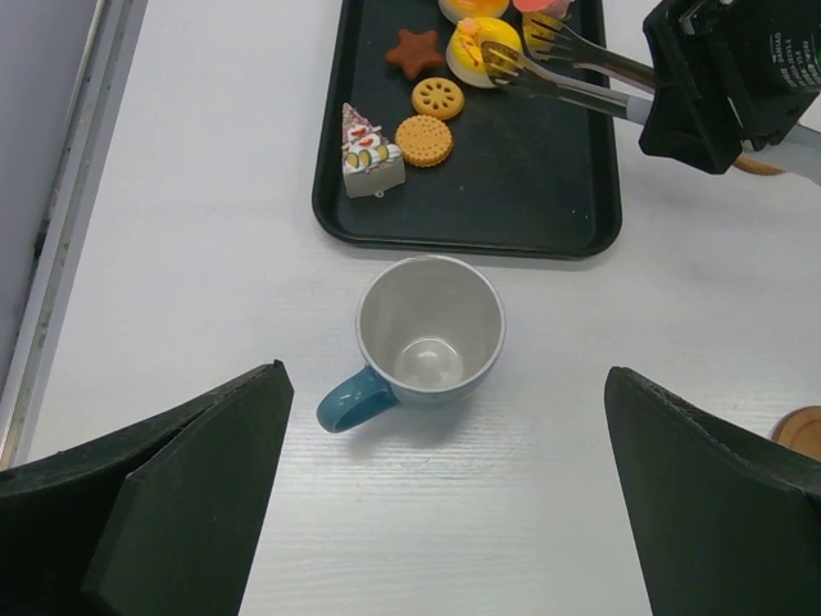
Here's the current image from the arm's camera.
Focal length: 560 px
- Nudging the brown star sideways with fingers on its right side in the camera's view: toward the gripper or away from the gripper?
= away from the gripper
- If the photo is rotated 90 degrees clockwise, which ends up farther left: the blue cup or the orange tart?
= the blue cup
